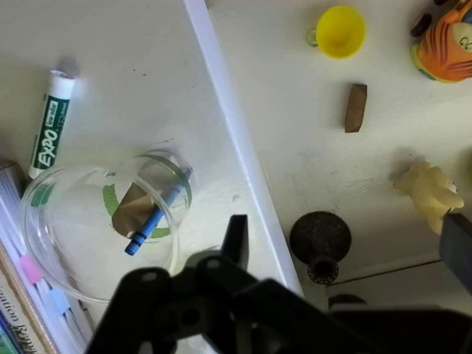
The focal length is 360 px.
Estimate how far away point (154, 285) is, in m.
0.10
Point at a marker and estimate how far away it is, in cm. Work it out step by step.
Location: (57, 97)
Edges: (38, 175), (63, 72)
Size in pixels = √((63 - 38)² + (175 - 72)²) = 106 px
Actual size ≈ 8.9 cm
Depth = focal length × actual size / size in pixels = 360 × 8.9 / 106 = 30.2 cm
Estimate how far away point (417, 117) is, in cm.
49.5
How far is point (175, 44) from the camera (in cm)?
27.6
